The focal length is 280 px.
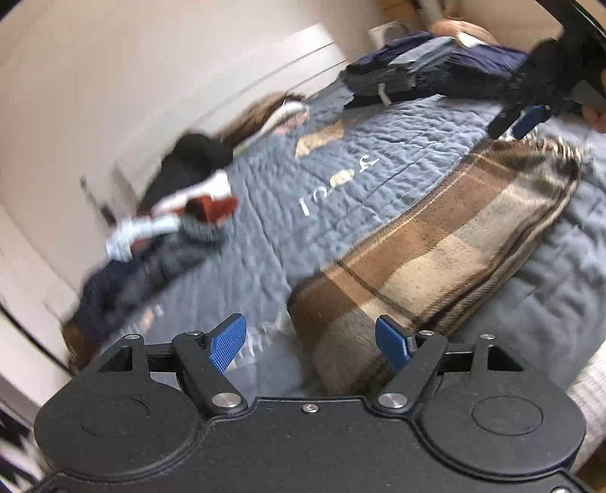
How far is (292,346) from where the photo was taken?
318 millimetres

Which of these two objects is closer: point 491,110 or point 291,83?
point 491,110

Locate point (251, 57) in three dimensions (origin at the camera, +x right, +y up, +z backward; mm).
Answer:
(-386, 1269, -1518)

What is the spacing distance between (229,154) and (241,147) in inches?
3.27

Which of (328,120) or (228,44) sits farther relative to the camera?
(228,44)

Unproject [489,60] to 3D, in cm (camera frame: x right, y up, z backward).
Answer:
(44.9, 47.8, -48.3)

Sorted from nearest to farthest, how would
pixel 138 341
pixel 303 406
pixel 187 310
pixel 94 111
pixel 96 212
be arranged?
pixel 303 406, pixel 138 341, pixel 187 310, pixel 94 111, pixel 96 212

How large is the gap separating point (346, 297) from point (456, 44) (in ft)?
3.245

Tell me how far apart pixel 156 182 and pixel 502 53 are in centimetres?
168.9

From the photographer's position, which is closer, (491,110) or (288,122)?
(491,110)

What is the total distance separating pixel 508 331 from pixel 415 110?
25.96 inches

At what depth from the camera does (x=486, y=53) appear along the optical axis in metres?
0.508

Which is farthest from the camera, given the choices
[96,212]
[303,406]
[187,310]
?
[96,212]

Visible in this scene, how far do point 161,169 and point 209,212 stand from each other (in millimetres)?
1002

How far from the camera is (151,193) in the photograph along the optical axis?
4.703 ft

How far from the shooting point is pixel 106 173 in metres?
1.583

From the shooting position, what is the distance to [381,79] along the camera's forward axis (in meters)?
0.756

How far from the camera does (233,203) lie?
80.7 centimetres

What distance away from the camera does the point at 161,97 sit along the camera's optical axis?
149.4cm

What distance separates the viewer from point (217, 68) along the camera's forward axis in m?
1.522

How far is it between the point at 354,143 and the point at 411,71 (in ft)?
1.005

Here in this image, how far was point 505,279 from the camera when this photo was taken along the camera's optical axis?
21.8 centimetres

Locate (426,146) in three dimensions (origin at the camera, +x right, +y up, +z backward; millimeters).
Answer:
(232, 210, -508)
